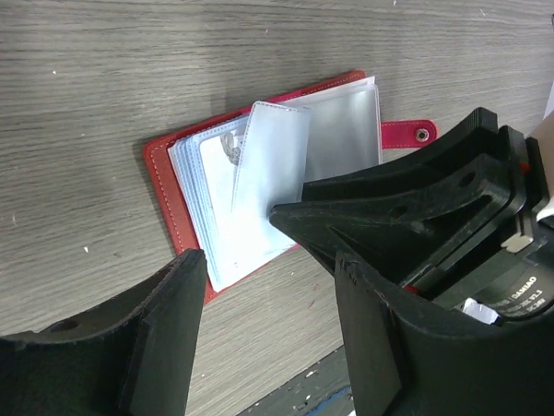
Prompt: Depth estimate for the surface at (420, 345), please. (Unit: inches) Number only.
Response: 2.4

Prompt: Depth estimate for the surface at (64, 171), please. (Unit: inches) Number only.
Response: 6.1

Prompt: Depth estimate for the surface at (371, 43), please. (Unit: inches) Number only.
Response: 9.8

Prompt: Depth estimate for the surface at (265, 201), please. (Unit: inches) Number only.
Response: 8.4

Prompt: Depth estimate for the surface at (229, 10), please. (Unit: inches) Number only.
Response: 7.1

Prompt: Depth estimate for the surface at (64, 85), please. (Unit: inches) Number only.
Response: 5.7

